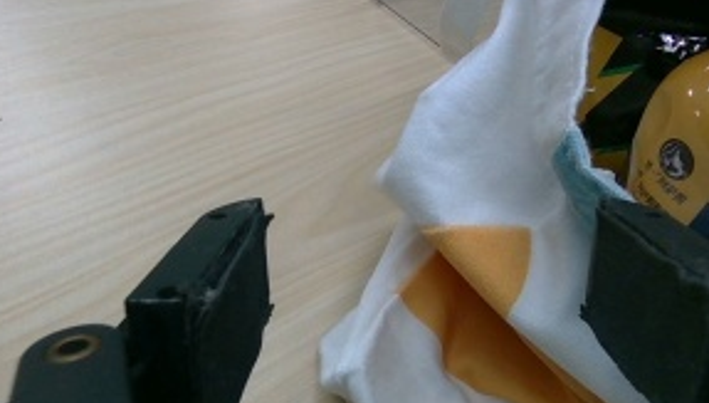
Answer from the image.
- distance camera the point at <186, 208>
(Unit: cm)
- 26.0 cm
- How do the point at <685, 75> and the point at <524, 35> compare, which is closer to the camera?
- the point at <685, 75>
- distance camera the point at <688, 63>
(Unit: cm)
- 15.1 cm
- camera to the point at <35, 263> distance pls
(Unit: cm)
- 23.0 cm
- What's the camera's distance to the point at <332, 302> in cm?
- 23.2 cm
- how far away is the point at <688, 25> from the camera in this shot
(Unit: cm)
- 17.1 cm
